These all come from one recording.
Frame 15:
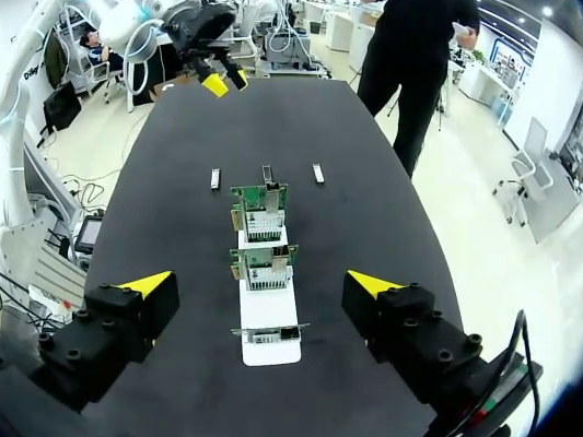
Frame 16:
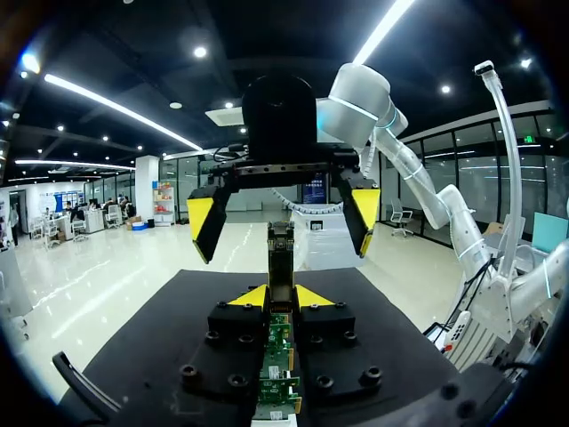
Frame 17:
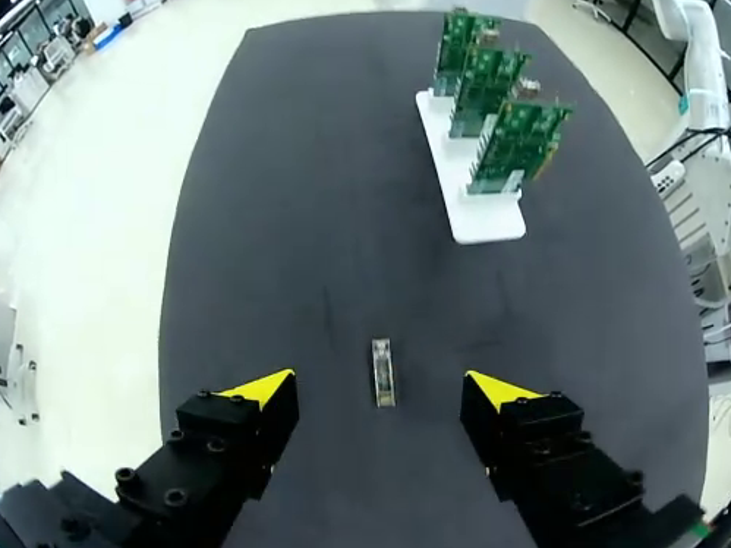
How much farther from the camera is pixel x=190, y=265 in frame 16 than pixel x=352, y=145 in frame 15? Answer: 79.1 inches
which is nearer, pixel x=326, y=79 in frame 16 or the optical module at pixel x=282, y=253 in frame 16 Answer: the optical module at pixel x=282, y=253 in frame 16
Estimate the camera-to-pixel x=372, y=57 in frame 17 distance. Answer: 16.3 inches
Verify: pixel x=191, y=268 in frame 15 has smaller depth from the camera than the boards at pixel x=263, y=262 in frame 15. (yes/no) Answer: no
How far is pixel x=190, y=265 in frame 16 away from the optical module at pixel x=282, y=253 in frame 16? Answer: 115.1 inches
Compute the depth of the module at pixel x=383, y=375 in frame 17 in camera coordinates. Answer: 9.9 inches
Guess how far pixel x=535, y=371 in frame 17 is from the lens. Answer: 9.7 inches
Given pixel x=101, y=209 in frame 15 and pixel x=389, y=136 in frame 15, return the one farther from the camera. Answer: pixel x=389, y=136 in frame 15
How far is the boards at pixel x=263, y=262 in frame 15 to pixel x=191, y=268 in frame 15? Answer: 6.7 inches
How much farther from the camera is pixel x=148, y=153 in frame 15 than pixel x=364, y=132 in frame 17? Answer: 4.7 inches
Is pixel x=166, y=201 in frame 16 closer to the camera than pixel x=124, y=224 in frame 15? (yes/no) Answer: no
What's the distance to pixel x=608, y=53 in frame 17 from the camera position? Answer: 65.0 inches
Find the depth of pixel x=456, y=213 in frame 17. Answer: 11.7 inches
